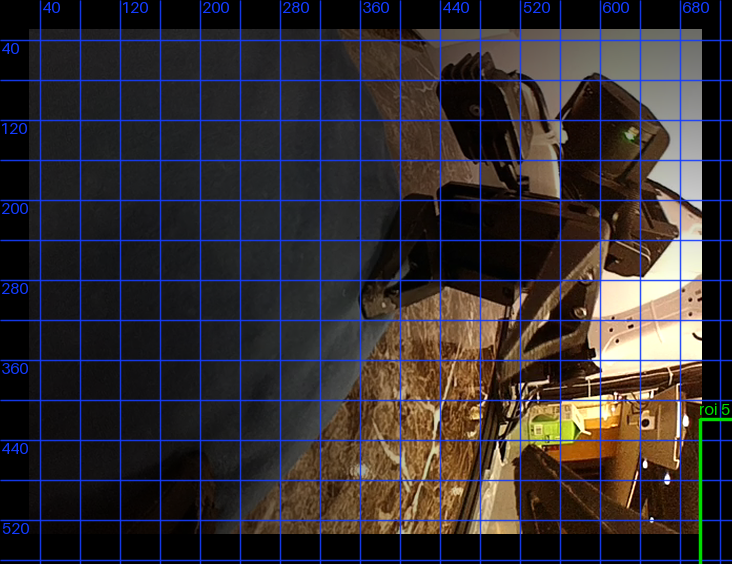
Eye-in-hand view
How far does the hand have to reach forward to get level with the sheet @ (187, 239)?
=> 3.1 centimeters.
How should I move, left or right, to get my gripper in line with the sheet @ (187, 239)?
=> Left.
